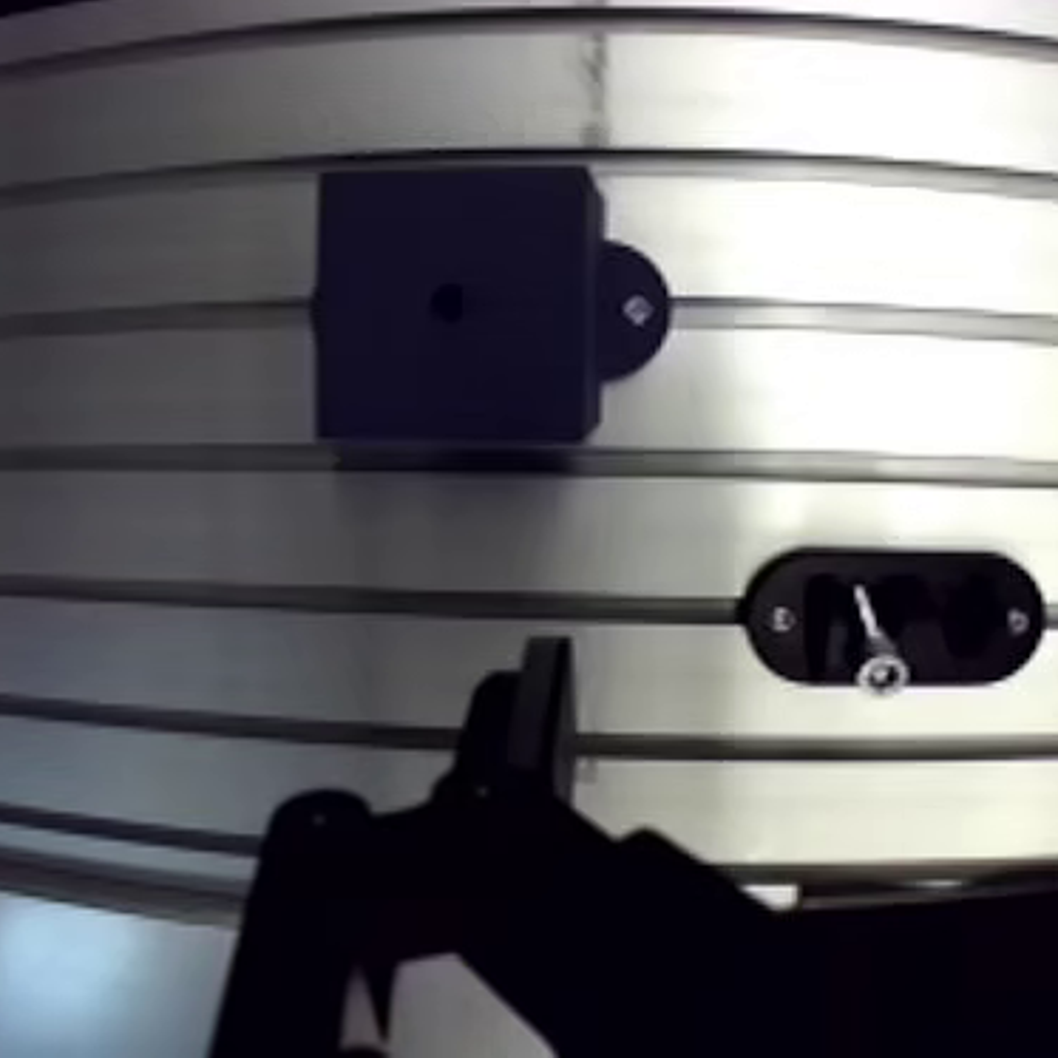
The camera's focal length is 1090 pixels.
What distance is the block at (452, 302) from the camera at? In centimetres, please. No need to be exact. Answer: 28
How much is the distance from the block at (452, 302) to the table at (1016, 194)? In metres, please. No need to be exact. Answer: 0.20
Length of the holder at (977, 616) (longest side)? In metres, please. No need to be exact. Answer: 0.11
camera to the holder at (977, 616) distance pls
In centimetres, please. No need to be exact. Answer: 34
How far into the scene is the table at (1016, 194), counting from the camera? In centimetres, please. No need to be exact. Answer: 34
